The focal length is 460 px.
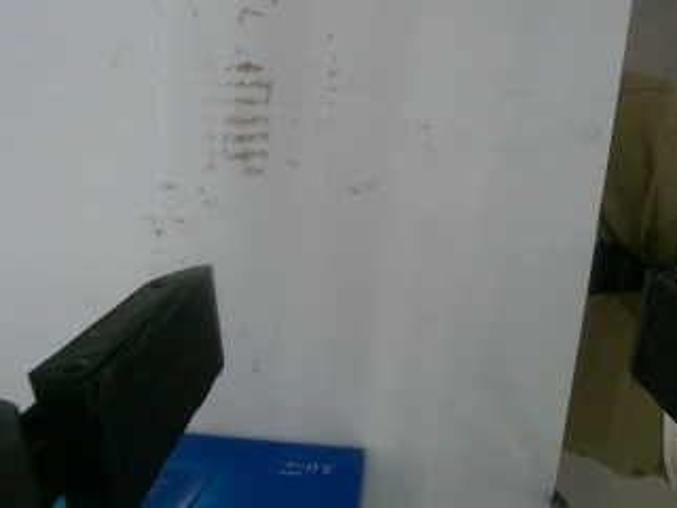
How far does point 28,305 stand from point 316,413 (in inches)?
8.60

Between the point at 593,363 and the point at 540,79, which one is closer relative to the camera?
the point at 540,79

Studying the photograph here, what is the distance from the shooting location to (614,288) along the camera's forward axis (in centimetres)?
50.7

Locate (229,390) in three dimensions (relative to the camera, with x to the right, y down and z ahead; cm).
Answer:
(-7.7, 9.8, 33.7)

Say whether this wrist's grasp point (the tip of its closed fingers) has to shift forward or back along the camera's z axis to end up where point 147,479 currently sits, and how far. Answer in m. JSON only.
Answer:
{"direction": "back", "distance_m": 0.039}

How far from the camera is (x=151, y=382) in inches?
2.91

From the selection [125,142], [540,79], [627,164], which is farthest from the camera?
[627,164]

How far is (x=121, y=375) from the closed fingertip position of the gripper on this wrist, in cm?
6.8

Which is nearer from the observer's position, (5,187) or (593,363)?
(5,187)

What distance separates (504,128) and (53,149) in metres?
0.307

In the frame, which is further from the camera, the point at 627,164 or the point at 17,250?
the point at 627,164

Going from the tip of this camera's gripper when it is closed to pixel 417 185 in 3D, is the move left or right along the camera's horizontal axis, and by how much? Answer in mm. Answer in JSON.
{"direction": "right", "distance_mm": 34}

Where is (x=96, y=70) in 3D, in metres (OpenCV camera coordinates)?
(-0.161, -0.123, 0.320)

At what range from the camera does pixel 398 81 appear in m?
0.303

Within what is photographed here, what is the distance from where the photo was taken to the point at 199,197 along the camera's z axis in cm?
32.2

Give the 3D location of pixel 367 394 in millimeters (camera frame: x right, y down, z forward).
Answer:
(21, 101, 328)

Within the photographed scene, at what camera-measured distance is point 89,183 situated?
32.9 cm

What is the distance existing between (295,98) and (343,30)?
2.16 inches

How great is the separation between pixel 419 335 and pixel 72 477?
274 mm

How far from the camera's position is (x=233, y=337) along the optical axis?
0.332 meters

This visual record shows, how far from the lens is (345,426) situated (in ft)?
1.091

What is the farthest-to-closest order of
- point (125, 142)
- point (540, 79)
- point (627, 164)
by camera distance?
point (627, 164) → point (125, 142) → point (540, 79)

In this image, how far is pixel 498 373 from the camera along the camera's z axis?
0.318 metres

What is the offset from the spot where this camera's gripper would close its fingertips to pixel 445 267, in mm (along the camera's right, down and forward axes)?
(54, 3, 202)

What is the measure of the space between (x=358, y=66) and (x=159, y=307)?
0.265 metres

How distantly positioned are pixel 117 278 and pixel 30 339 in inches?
3.14

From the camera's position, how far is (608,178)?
432 millimetres
